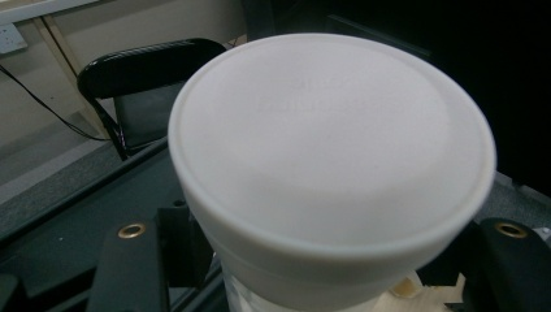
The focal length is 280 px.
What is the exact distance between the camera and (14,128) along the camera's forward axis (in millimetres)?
1268

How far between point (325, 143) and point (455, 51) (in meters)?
1.29

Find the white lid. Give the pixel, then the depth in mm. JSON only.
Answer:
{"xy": [332, 150], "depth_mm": 62}

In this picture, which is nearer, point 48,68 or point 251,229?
point 251,229

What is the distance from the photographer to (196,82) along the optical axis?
2.86 inches

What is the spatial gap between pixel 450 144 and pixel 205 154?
54mm

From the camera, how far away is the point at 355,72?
77 mm

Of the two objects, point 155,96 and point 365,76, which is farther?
point 155,96

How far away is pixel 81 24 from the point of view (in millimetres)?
1230

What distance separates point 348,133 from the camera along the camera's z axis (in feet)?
0.21

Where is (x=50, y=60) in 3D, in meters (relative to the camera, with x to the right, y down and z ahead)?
(-0.991, -0.421, 1.228)

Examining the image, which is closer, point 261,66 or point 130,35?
point 261,66

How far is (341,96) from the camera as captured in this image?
71mm

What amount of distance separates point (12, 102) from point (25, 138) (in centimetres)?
18.8

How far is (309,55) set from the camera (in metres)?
0.08

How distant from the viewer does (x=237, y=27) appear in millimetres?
1850

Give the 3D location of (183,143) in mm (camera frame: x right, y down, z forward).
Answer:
(-20, -3, 62)
